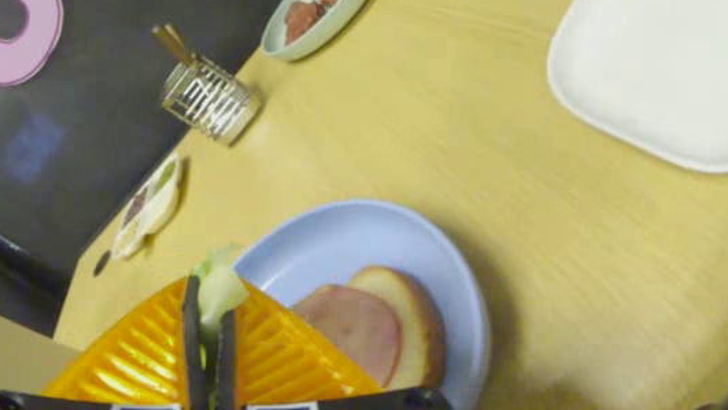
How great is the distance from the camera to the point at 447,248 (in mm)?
189

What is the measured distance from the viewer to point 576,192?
189 millimetres

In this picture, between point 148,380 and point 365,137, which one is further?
point 365,137

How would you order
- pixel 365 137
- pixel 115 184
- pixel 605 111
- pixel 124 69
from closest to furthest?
pixel 605 111, pixel 365 137, pixel 124 69, pixel 115 184

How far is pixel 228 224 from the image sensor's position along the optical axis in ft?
1.370

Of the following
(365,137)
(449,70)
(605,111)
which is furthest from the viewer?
(365,137)

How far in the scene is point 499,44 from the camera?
0.891 ft

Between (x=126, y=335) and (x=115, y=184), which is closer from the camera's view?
(x=126, y=335)

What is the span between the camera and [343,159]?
1.129ft

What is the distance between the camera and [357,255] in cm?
25.7

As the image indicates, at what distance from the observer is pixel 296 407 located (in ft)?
0.269

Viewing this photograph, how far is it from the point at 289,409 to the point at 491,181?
17.8 centimetres

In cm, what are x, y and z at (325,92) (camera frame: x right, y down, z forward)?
(-3.5, -12.4, 42.3)

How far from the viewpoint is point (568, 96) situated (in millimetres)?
202

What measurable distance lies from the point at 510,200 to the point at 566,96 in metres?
0.063

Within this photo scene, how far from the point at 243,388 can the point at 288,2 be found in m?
0.641

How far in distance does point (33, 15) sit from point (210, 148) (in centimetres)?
48.1

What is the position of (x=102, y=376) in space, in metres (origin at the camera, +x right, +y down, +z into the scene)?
(-0.056, 0.051, 0.087)

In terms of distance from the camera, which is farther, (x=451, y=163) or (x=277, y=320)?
(x=451, y=163)

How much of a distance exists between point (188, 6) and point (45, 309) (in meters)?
0.770

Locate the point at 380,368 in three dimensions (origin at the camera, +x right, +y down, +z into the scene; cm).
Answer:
(1.2, 7.9, 18.1)

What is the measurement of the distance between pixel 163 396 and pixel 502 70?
258mm

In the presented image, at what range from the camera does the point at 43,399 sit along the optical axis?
0.065 metres
